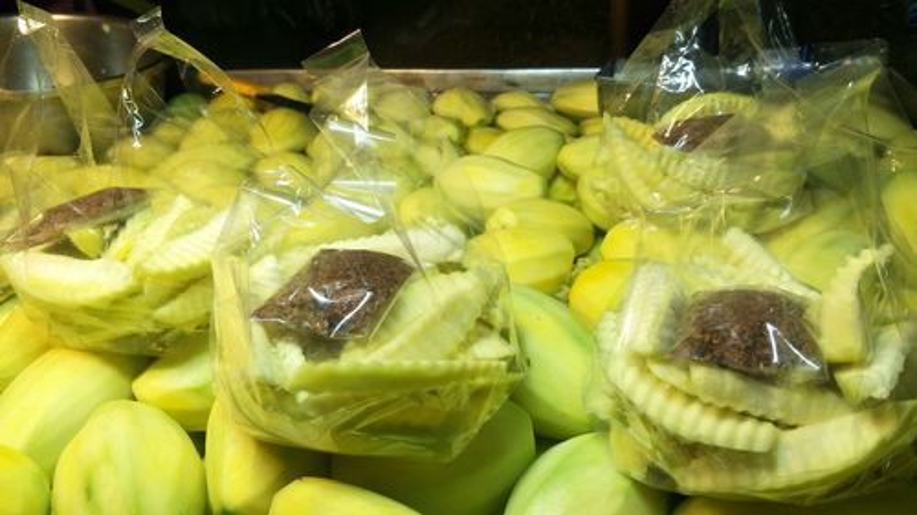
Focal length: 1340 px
The breadth of the peeled fruit at pixel 129,466 is about 76 mm.
The plastic wrap at pixel 356,290 measures 139 mm across.
The width of the dark dipping sauce packet at pixel 334,299 is 42 mm.
Going straight from the dark dipping sauce packet at pixel 334,299 to the peeled fruit at pixel 129,466 covers 159 mm.
The true length of the crinkle-cut fruit slice at pixel 393,374, not its pixel size, is 101 mm.
As far as I can tell, the unripe mango at pixel 552,363 is 737 mm from the camera.
